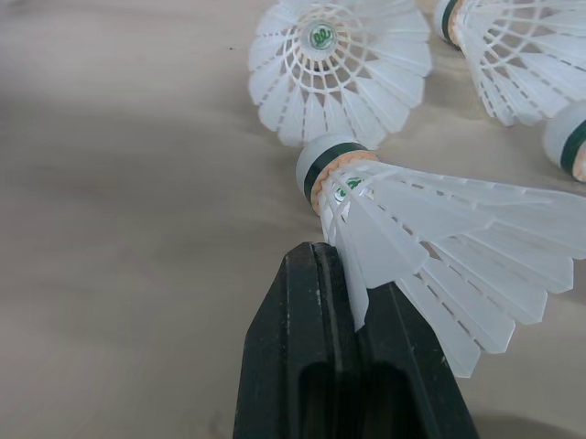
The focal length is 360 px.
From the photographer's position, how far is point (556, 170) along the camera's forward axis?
14.3 centimetres

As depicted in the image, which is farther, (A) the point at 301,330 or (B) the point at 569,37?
(B) the point at 569,37

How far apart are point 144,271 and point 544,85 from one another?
169mm

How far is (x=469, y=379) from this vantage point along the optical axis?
0.312ft

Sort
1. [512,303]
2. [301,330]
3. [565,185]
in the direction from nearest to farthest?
[301,330], [512,303], [565,185]

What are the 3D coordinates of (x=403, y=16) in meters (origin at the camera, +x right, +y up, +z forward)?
(0.044, 0.083, 0.146)

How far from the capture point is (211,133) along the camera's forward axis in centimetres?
15.8

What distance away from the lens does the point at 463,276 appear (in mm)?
97

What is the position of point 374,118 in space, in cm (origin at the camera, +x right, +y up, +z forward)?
(3.3, 4.3, 15.1)

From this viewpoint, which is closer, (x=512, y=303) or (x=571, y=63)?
(x=512, y=303)

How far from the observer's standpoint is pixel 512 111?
0.149m

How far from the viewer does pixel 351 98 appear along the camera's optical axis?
0.152 meters

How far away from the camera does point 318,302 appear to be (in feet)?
0.215

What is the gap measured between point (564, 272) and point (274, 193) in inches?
3.66

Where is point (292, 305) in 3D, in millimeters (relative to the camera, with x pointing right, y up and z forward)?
(-1, -15, 65)

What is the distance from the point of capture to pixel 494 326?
9.3cm

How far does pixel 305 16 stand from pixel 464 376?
14.5 centimetres

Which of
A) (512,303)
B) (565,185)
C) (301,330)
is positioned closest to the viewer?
(301,330)

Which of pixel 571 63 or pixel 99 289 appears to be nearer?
pixel 99 289

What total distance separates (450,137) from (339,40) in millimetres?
64

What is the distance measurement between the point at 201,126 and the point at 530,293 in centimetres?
13.7

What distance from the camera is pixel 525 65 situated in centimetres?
14.9

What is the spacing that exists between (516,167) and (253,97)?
0.112 metres
